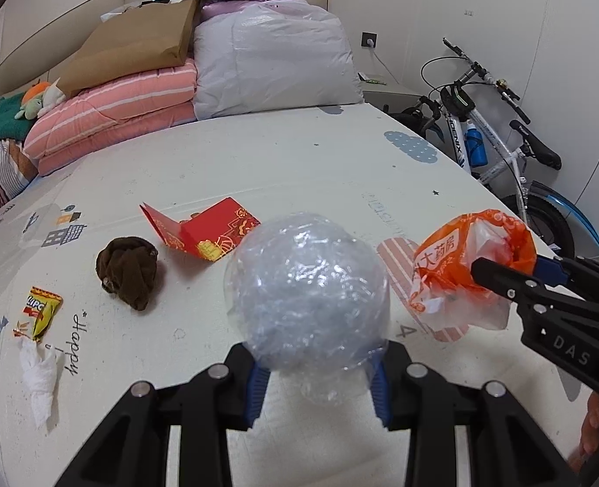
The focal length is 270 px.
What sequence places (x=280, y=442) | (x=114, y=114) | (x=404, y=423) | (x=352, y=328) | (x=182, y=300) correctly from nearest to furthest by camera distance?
(x=404, y=423), (x=352, y=328), (x=280, y=442), (x=182, y=300), (x=114, y=114)

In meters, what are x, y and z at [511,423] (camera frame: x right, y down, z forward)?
(0.057, 0.049, 0.042)

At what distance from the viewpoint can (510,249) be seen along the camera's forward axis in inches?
5.52

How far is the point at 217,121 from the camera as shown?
2.117 feet

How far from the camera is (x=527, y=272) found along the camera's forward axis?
0.128 metres

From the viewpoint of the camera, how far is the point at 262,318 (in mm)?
86

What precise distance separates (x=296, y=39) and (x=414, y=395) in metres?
0.787

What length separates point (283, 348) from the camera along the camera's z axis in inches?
3.31

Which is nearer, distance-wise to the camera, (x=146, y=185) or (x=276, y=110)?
(x=146, y=185)

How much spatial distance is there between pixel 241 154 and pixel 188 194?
14.9 cm

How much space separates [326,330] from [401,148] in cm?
56.8

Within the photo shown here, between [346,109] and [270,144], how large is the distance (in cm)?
32.3

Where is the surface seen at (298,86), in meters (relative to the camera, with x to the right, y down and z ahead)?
(-0.010, -0.433, 0.649)

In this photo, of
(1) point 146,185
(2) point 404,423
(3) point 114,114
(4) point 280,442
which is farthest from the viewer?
(3) point 114,114

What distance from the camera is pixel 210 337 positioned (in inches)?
9.93

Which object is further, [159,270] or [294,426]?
[159,270]

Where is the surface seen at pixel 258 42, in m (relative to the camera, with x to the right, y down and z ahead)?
(-0.117, -0.523, 0.550)

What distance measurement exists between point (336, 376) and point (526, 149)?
1025mm

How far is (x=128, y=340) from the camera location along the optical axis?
0.786 ft

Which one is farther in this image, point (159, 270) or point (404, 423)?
point (159, 270)

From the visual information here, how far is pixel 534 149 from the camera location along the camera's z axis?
59.8 centimetres

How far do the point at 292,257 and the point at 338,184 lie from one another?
0.371 metres

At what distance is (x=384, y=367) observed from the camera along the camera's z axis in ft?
0.269
